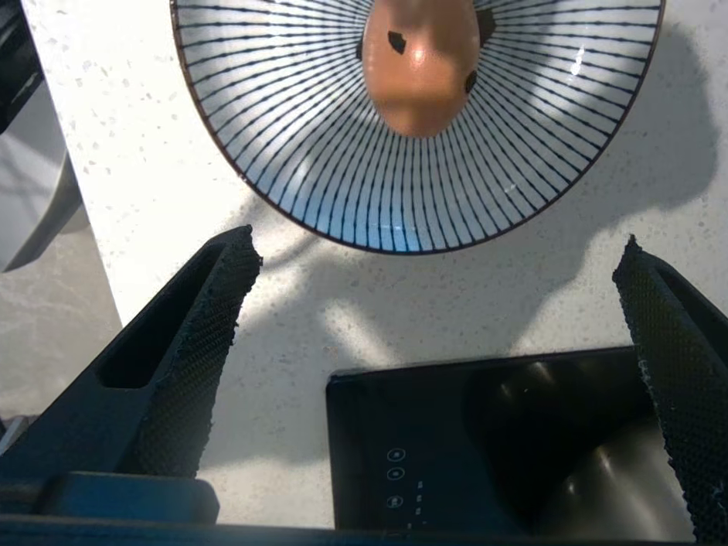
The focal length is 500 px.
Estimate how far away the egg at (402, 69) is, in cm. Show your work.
Physical size ≈ 4.1 cm
Edges: (363, 69), (475, 69)
Apparent size = 475 - 363 = 112 px
Distance = focal length × physical size / apparent size = 500 × 4.1 / 112 = 18.3 cm
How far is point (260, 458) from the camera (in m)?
0.322
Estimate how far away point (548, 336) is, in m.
0.311
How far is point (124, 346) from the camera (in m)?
0.085
